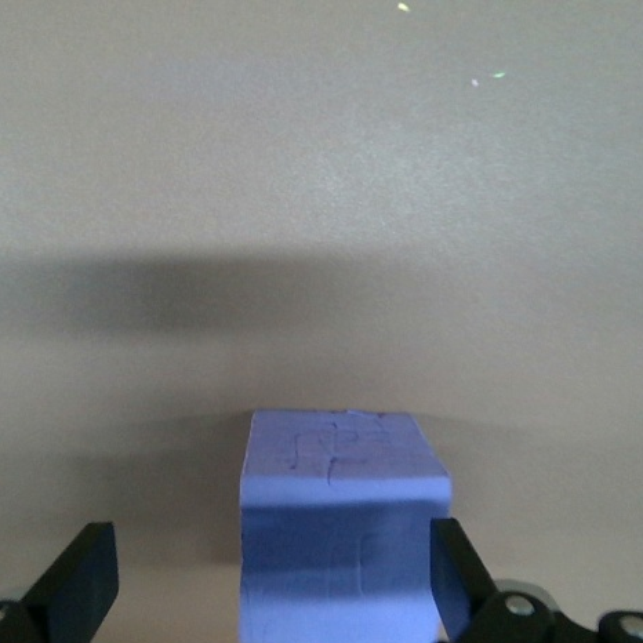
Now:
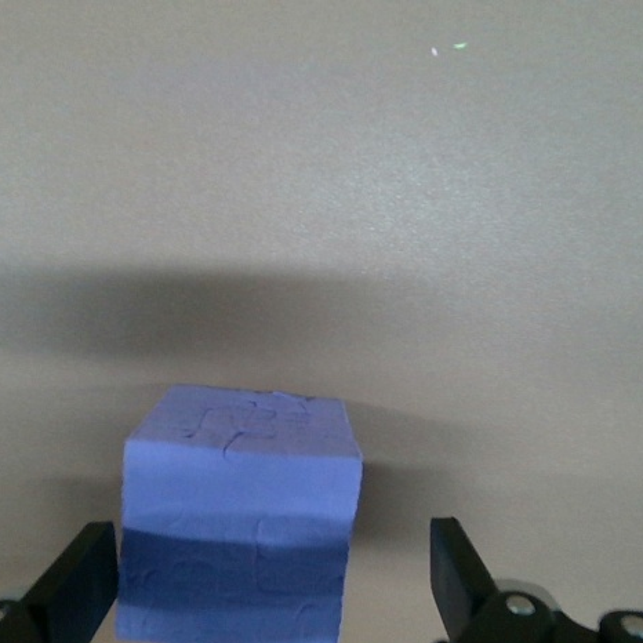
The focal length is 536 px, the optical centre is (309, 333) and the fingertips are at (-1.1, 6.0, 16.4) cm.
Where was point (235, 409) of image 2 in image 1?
[320, 432]
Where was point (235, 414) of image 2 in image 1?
[322, 438]
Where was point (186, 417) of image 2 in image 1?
[282, 446]
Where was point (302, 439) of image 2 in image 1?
[392, 460]
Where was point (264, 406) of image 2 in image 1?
[344, 426]
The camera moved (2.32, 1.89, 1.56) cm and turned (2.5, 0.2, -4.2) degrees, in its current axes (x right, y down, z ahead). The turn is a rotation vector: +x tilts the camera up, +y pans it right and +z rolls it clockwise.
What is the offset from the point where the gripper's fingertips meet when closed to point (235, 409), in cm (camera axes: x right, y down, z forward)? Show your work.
In image 1: (320, 432)
Lens distortion: small
Corrected for the turn = (320, 432) rotated by (-2.5, -0.2, 4.2) degrees = (310, 457)
Disparity in x = 310 − 235 = 75 px
Pixels from centre = 310 − 309 = 1 px
Depth = (focal length × move right − pixels from centre × move ahead) ÷ disparity = (536 × 2.32 − 1 × 1.56) ÷ 75 = (1243.52 − 1.56) ÷ 75 = 1241.96 ÷ 75 = 16.6 cm
Right of the camera = (x − centre x) × depth ÷ focal length = (235 − 309) × 16.6 ÷ 536 = -2.3 cm
Down from the camera = (y − centre y) × depth ÷ focal length = (409 − 333) × 16.6 ÷ 536 = 2.4 cm
From the fingertips = (right, down, depth) − fingertips = (-2.3, 2.4, 16.6) − (-1.1, 6.0, 16.4) = (-1.2, -3.6, 0.2) cm
If I closed now, would that point be between the fingertips? no
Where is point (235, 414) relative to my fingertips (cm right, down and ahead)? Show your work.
In image 1: (322, 438)
Lens distortion: small
Corrected for the turn = (322, 438) rotated by (-2.5, -0.2, 4.2) degrees = (312, 463)
Disparity in x = 312 − 235 = 77 px
Pixels from centre = 312 − 309 = 3 px
Depth = (focal length × move right − pixels from centre × move ahead) ÷ disparity = (536 × 2.32 − 3 × 1.56) ÷ 77 = (1243.52 − 4.68) ÷ 77 = 1238.84 ÷ 77 = 16.1 cm
Right of the camera = (x − centre x) × depth ÷ focal length = (235 − 309) × 16.1 ÷ 536 = -2.2 cm
Down from the camera = (y − centre y) × depth ÷ focal length = (414 − 333) × 16.1 ÷ 536 = 2.4 cm
From the fingertips = (right, down, depth) − fingertips = (-2.2, 2.4, 16.1) − (-1.1, 6.0, 16.4) = (-1.1, -3.6, -0.3) cm
If I closed now, would that point be between the fingertips? no
